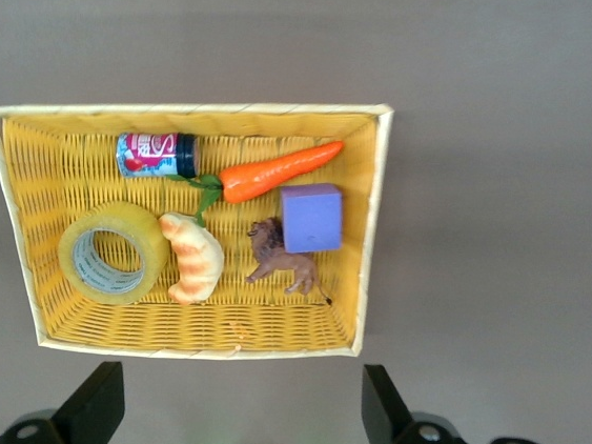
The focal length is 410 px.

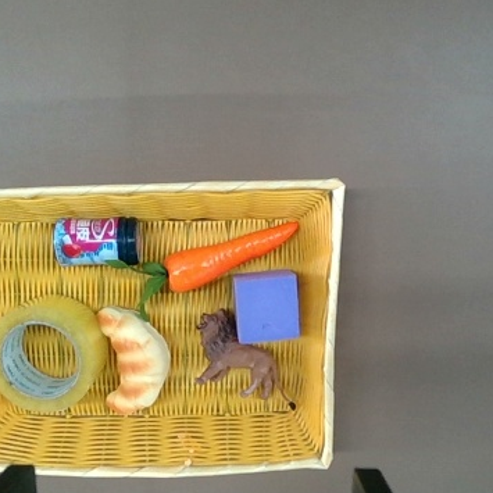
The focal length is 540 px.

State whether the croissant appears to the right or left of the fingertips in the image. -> Left.
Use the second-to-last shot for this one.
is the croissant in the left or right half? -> Left.
